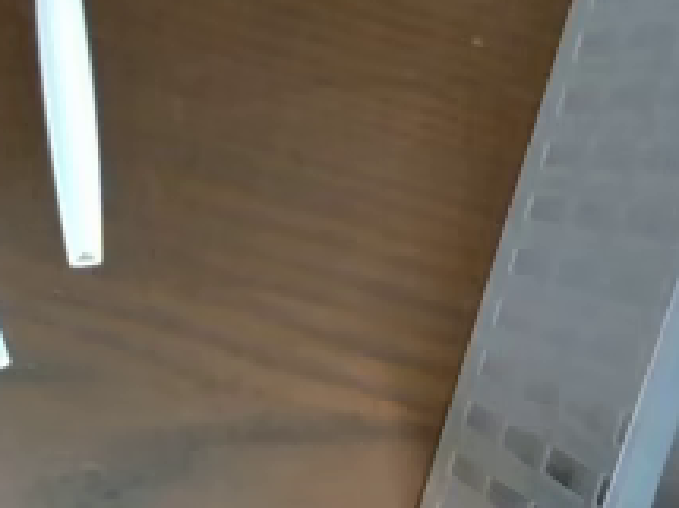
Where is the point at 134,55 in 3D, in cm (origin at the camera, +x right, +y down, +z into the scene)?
(-4.8, -4.6, 23.8)

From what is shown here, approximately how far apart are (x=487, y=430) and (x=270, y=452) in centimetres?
5.5

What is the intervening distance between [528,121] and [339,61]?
5.4 cm

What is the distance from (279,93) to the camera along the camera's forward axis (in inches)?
9.95

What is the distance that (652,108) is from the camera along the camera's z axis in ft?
0.756

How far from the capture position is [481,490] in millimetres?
255

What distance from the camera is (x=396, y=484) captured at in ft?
0.916

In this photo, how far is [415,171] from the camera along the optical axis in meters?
0.269

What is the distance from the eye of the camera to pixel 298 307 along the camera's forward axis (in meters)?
0.262

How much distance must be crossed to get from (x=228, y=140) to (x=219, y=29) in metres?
0.026

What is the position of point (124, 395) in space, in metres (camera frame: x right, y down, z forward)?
(-0.053, 0.035, 0.248)

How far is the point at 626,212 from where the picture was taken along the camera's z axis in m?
0.228

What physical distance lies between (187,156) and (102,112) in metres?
0.023

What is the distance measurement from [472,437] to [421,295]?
0.038 metres

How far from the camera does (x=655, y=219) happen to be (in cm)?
21.7

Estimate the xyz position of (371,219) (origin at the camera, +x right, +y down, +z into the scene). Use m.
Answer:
(0.007, -0.009, 0.266)

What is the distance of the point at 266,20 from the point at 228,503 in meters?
0.121

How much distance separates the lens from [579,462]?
217mm
